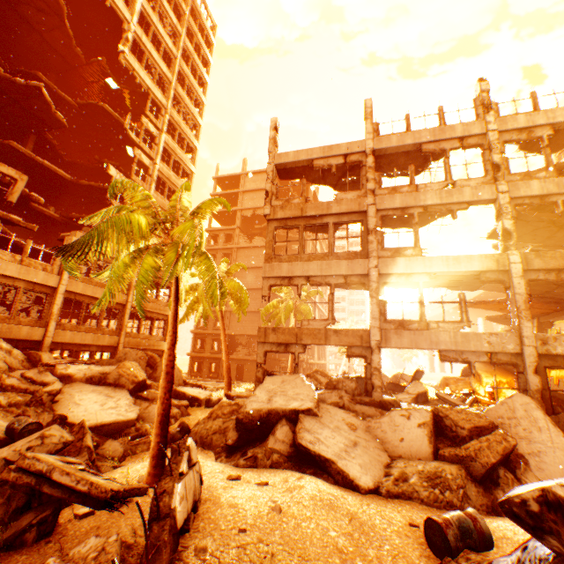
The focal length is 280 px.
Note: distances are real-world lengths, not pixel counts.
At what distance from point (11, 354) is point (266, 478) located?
13424mm

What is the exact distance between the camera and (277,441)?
7785 mm

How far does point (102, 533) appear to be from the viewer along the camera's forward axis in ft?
15.3

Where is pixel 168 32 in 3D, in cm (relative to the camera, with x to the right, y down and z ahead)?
(-1121, -2472, 2791)

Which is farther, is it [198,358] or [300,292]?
[198,358]

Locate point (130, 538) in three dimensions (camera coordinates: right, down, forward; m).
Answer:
(-2.27, 3.86, 4.24)

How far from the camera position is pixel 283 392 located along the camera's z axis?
9.58m

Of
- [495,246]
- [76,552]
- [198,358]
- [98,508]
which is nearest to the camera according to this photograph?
[76,552]

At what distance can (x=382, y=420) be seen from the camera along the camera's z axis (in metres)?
8.73

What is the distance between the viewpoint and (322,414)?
8.79m

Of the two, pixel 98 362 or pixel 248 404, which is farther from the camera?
pixel 98 362

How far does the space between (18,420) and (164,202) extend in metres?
20.8

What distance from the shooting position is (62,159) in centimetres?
2445

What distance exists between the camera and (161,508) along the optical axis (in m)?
4.06

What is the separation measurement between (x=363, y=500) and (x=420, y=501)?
4.39 feet

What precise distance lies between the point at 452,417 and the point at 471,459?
147cm

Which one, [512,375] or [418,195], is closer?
[418,195]

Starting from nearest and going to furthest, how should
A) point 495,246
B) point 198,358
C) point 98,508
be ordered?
point 98,508
point 495,246
point 198,358

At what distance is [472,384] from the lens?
1992 centimetres

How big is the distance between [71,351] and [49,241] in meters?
13.7

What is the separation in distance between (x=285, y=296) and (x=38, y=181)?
2308 centimetres

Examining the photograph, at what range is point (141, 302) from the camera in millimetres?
8008

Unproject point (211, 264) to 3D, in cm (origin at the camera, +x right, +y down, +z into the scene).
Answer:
(-232, -57, 934)
